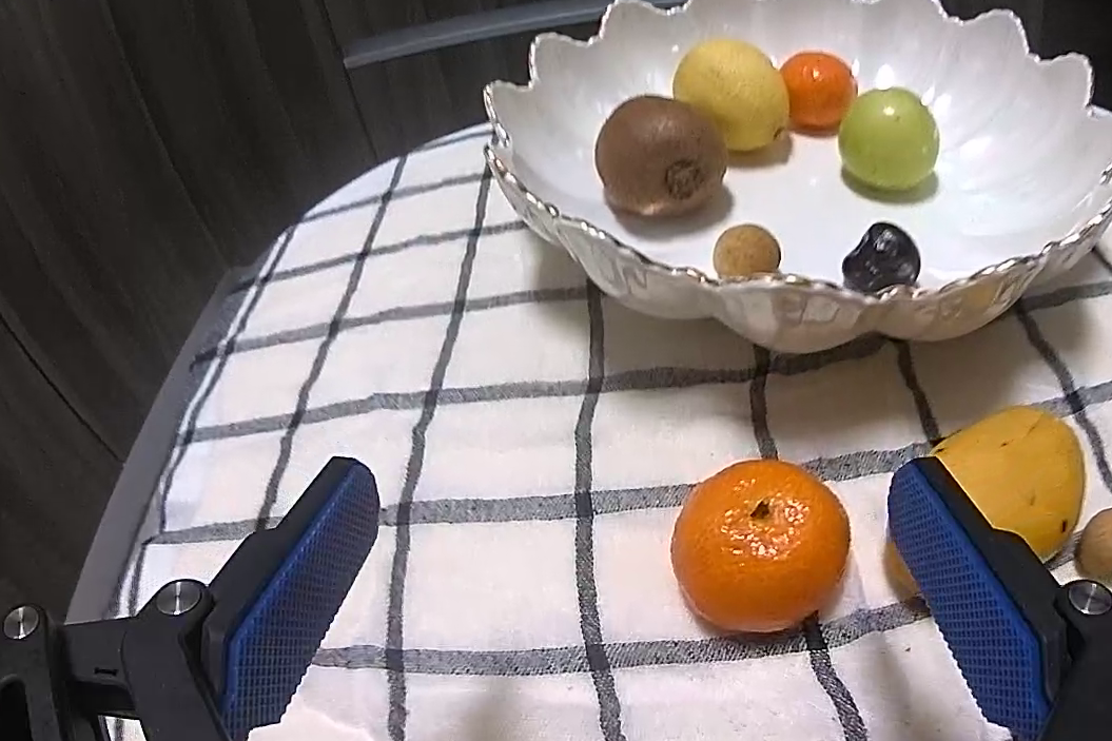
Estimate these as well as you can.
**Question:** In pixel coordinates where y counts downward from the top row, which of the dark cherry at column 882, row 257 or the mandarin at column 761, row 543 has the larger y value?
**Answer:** the mandarin

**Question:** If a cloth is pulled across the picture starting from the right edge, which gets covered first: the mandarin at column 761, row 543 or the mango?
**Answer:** the mango

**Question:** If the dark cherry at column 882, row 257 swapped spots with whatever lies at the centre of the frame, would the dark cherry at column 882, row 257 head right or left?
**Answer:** left

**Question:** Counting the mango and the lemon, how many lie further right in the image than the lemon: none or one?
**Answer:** one

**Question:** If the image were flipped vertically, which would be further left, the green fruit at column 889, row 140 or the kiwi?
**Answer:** the kiwi

